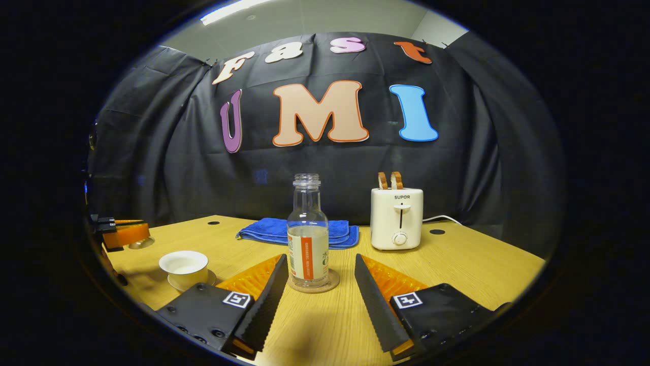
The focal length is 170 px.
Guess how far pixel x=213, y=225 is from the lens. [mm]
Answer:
501
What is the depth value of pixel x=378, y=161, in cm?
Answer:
53.6
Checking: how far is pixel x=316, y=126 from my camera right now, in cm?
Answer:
56.2
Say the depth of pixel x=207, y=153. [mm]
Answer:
636
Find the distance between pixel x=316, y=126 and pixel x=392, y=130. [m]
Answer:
0.276
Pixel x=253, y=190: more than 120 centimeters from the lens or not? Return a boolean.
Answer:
false
